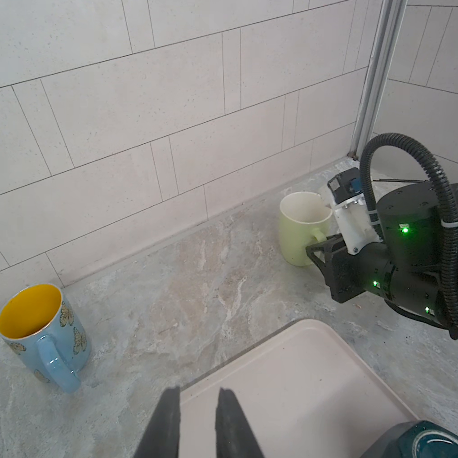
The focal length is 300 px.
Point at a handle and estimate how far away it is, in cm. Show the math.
Location: (63, 375)
Edges: (38, 339), (74, 391)
Apparent size = √((74 − 38)² + (391 − 339)²) = 63 px
True size ≈ 7.7 cm
Depth = focal length × true size / apparent size = 300 × 7.7 / 63 = 36.7 cm
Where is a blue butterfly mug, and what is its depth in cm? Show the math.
Location: (48, 344)
Edges: (15, 294), (77, 370)
Apparent size = √((77 − 15)² + (370 − 294)²) = 98 px
True size ≈ 13.1 cm
Depth = focal length × true size / apparent size = 300 × 13.1 / 98 = 40.1 cm
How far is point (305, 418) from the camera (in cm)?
36.5
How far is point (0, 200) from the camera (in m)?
0.469
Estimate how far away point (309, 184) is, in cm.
72.7
